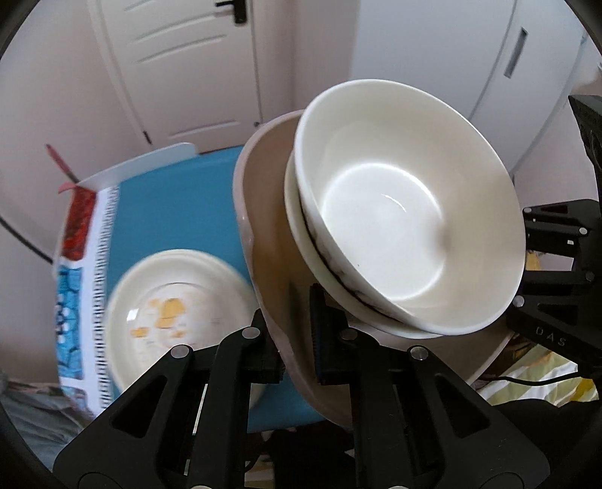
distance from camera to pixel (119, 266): 243 millimeters
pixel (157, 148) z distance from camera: 1059 millimeters
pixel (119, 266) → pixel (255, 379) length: 294 millimeters
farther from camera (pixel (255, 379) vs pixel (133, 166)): pixel (133, 166)
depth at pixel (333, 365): 66 millimeters
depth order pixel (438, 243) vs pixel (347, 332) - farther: pixel (438, 243)
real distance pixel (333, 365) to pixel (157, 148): 1414 millimeters
